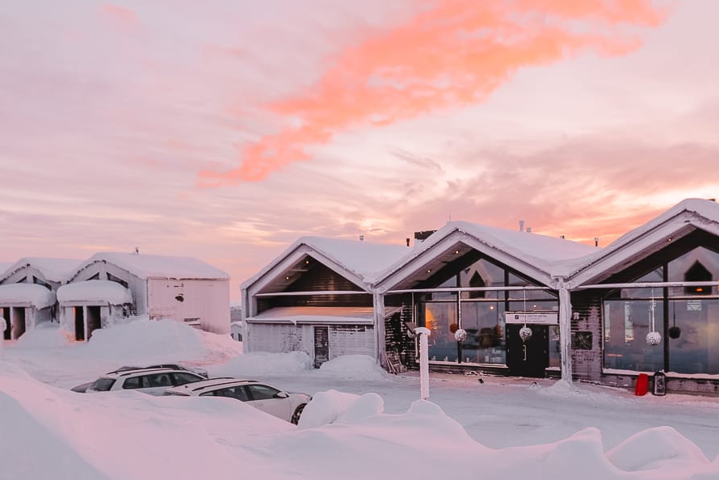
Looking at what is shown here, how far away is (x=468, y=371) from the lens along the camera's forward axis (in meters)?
24.5

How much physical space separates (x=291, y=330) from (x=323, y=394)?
19.3m

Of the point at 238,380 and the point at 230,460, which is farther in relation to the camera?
the point at 238,380

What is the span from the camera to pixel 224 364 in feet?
96.3

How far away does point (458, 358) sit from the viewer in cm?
2503

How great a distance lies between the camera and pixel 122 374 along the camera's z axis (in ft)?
53.3

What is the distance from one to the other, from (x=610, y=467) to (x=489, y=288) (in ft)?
60.6

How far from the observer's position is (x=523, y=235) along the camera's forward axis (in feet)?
97.9

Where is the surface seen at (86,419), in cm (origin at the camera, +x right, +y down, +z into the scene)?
(-273, 185, 648)

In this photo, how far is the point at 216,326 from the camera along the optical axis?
4466 cm

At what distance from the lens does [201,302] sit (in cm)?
4333

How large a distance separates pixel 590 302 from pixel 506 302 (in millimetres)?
3789

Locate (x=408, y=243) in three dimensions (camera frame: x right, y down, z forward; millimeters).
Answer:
(3069, 249, 36879)

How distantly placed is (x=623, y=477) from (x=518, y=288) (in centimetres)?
1812

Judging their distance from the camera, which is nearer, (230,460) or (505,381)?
(230,460)

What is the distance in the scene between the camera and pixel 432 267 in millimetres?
25624

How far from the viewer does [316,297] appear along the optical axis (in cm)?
3017

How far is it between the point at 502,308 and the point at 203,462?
19.0 meters

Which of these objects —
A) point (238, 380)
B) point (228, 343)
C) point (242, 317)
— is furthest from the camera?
point (228, 343)

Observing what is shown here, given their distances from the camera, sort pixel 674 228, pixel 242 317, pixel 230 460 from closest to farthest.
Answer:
1. pixel 230 460
2. pixel 674 228
3. pixel 242 317

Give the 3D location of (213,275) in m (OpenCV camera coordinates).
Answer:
(-10.05, 2.71, 44.67)

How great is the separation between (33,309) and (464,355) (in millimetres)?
31564

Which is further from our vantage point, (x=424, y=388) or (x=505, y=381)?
(x=505, y=381)
